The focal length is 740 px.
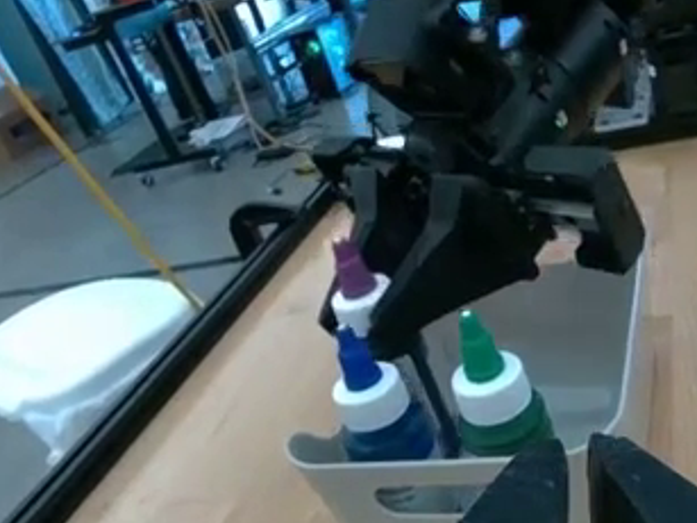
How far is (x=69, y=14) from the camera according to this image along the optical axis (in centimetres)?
461.0

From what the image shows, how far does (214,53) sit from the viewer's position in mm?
4457

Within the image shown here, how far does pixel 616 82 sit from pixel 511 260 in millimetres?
121

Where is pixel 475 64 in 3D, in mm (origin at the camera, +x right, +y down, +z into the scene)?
(54, -82, 313)

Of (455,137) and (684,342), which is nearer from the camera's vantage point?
(455,137)

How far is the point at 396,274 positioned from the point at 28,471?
7.099 ft

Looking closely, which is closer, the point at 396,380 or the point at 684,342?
the point at 396,380

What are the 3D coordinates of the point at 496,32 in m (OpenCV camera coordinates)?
(0.068, -0.104, 0.339)

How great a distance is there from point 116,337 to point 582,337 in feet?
3.572

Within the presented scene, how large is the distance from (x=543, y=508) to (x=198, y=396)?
1.650 feet

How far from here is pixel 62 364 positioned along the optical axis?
135.1 centimetres

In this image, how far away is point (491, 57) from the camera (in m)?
0.318

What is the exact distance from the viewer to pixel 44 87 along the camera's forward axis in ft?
16.701

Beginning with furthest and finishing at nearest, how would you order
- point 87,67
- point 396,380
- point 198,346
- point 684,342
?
point 87,67, point 198,346, point 684,342, point 396,380

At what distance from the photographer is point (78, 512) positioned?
1.581 feet

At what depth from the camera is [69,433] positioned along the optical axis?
1.325m

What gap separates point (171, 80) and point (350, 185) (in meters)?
4.352

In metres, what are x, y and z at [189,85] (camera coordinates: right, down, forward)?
(-0.851, -0.972, 4.479)

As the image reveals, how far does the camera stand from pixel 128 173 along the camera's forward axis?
4.664m

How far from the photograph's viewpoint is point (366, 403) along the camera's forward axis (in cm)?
28.0

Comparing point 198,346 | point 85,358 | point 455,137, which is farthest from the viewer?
point 85,358

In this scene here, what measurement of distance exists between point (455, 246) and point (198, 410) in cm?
29.8

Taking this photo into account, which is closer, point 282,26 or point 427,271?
point 427,271
